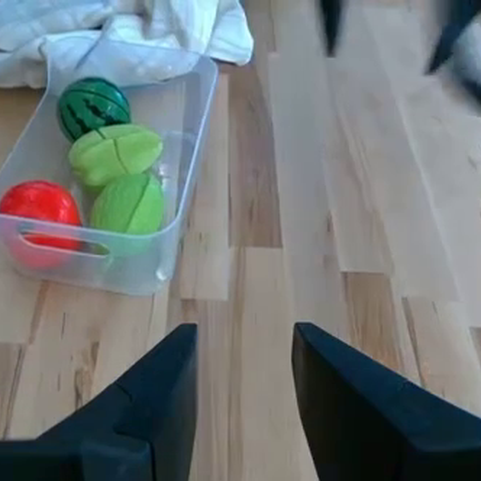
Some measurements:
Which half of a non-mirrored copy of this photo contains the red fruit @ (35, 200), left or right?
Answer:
Left
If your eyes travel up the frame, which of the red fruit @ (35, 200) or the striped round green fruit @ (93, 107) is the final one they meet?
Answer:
The striped round green fruit
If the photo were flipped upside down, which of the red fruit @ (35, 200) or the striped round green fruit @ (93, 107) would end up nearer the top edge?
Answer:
The red fruit
